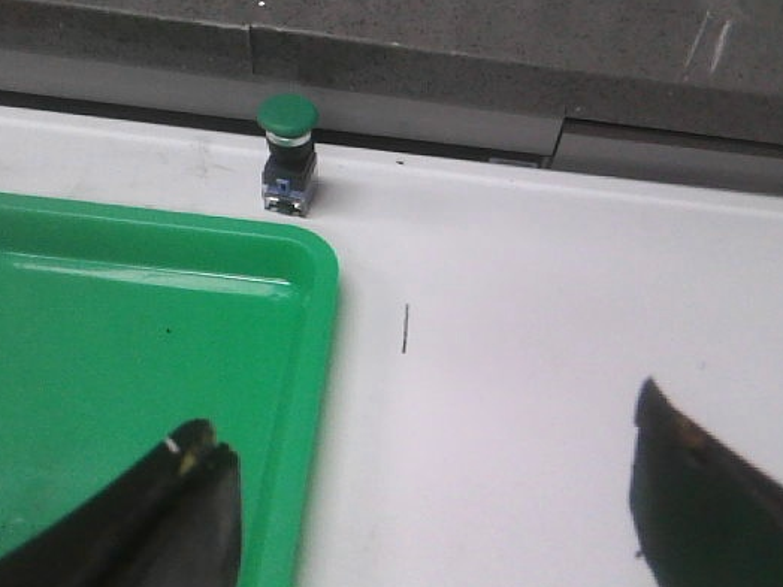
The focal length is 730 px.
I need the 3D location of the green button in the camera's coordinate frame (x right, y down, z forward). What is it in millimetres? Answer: [-82, -96, 467]
